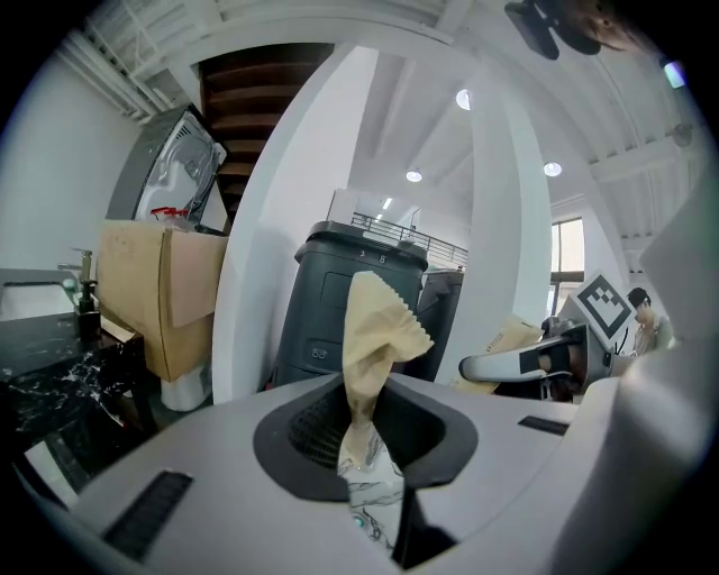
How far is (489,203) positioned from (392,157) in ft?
18.277

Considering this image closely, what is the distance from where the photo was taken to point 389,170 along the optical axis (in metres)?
4.775

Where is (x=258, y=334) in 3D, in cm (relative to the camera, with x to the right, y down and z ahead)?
(-44.9, 21.2, 69.7)

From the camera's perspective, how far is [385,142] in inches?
160.79

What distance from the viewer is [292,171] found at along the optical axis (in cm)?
61.5

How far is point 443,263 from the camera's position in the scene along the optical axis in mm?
5921

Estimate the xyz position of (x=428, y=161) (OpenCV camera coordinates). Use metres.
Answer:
(2.224, -3.974, 4.348)

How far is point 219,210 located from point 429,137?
5.316 m

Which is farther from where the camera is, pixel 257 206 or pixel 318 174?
pixel 318 174

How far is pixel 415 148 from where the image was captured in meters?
4.075

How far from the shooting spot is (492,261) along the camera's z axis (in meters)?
0.461

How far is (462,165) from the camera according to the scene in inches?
159.33

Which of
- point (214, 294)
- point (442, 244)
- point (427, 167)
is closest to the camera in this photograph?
point (214, 294)

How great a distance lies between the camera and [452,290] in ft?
2.755

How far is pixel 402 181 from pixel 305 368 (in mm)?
6018

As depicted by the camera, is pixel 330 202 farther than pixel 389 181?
No

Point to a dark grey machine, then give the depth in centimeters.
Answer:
(320, 299), 60.8 centimeters

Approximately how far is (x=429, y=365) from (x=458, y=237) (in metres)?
6.588
